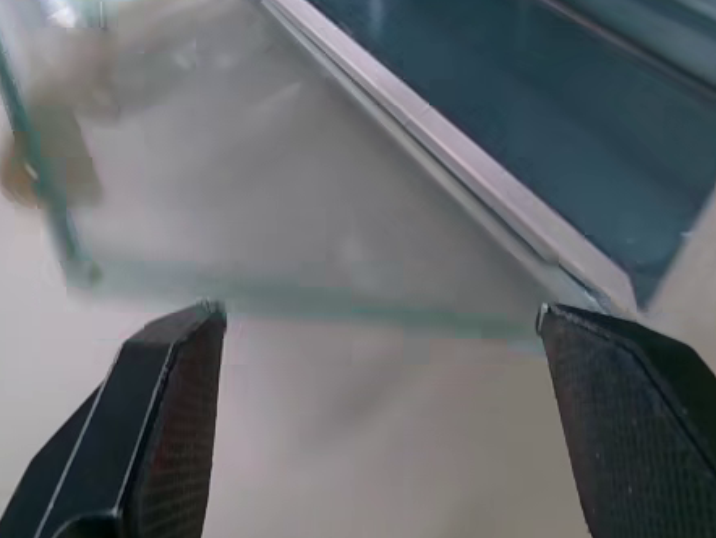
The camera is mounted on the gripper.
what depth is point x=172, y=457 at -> Estimated at 67 mm.
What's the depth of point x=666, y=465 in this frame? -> The depth is 69 mm.
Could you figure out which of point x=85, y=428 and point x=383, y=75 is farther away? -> Looks like point x=383, y=75.
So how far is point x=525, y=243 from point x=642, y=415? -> It comes to 116 mm.
